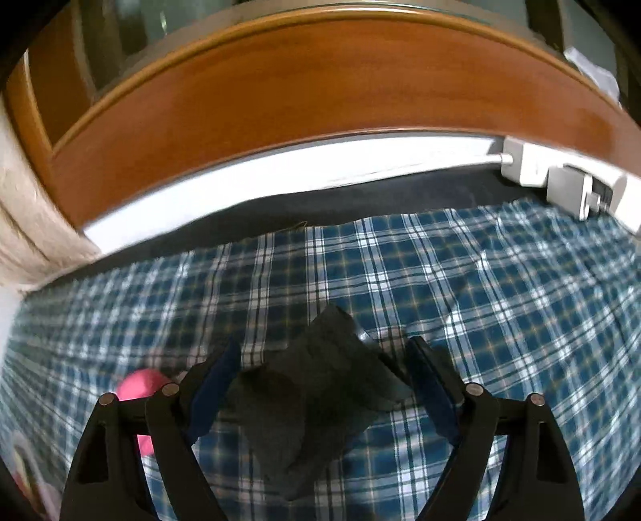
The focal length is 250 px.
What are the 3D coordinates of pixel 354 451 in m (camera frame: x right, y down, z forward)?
(0.015, 0.085, 0.095)

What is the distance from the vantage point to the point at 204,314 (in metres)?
0.160

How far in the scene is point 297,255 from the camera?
0.182m

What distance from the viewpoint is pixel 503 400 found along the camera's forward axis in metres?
0.062

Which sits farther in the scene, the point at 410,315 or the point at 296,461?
the point at 410,315

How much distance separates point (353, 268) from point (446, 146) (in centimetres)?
15.6

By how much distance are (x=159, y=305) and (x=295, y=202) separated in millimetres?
148

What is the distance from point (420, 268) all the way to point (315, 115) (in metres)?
0.143

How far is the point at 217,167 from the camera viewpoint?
199 millimetres

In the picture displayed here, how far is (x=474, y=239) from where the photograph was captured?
16.6 centimetres

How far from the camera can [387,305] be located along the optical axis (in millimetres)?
145

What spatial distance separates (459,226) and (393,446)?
167 mm

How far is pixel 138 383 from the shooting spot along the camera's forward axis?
0.321 feet

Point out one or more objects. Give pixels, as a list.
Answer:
- white power strip (561, 180)
- dark grey folded cloth (304, 393)

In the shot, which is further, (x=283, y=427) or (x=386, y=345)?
(x=386, y=345)

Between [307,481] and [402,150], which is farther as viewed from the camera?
[402,150]

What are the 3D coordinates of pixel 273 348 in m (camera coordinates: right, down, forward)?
(-0.028, 0.044, 0.137)

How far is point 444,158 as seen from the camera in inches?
8.05
